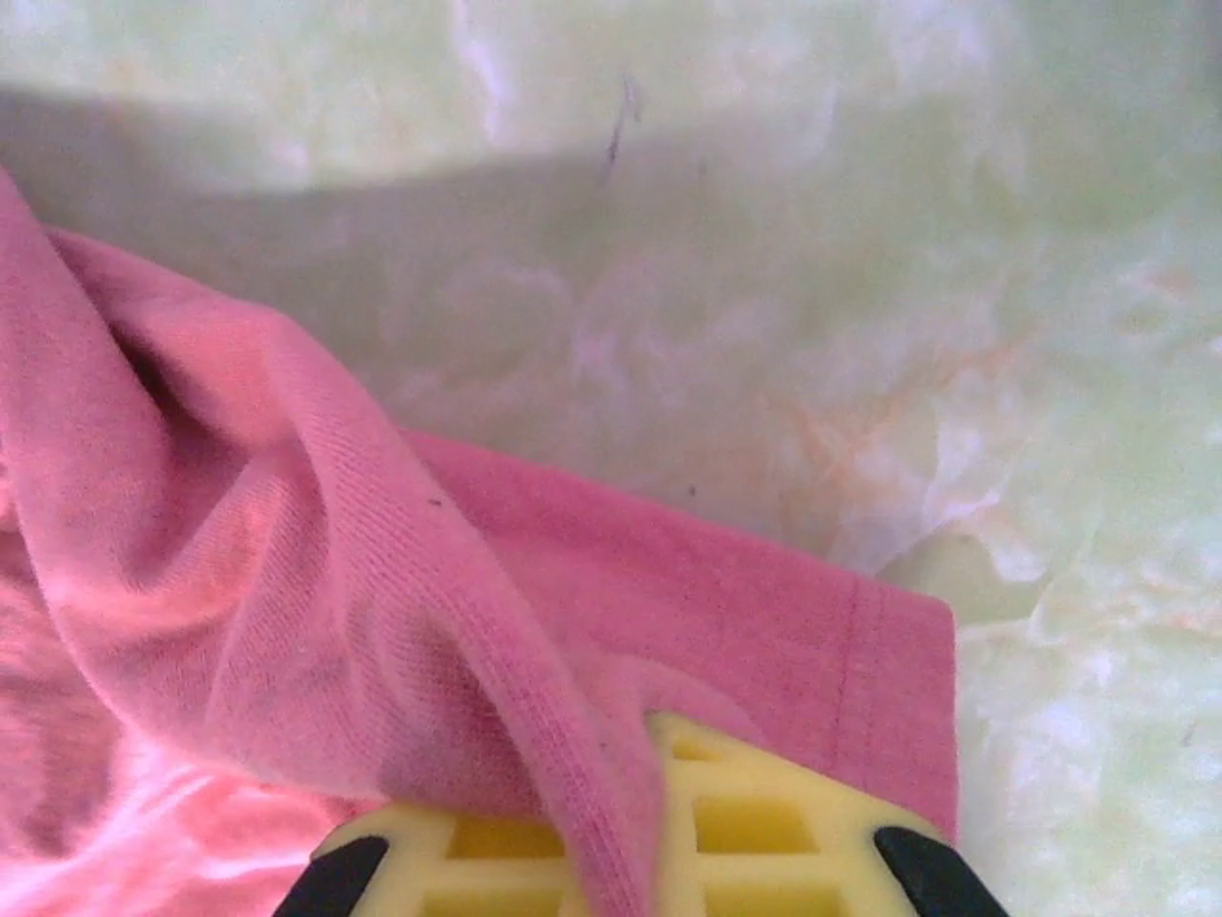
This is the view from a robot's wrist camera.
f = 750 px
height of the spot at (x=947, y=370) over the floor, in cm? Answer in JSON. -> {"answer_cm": 0.0}
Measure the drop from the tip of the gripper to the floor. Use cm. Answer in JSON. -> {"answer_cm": 9.8}
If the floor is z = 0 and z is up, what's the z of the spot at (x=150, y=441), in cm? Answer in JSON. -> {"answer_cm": 4.6}
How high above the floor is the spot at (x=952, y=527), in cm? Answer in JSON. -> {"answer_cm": 0.0}
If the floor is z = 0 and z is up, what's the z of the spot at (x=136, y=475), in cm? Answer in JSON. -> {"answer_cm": 5.0}
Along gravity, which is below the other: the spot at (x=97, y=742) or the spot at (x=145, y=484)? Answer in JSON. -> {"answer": "spot at (x=97, y=742)"}
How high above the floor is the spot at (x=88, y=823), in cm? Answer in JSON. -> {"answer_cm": 2.0}
